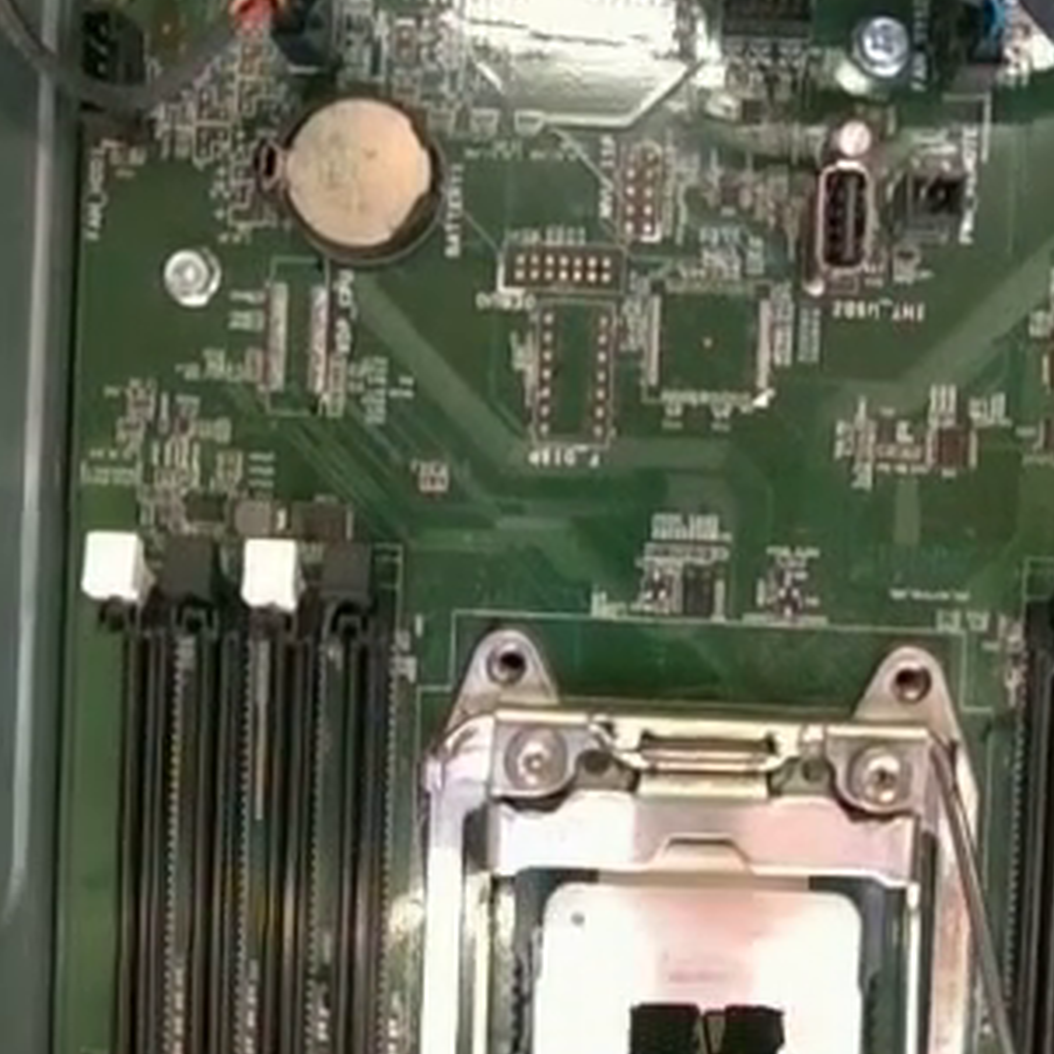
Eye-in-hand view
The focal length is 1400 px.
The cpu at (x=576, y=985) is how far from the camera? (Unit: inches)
7.3
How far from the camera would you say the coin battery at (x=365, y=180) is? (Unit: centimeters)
18.7
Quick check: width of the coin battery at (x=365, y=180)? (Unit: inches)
0.8
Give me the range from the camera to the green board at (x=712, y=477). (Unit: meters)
0.193
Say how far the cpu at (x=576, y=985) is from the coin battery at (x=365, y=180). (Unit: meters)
0.112
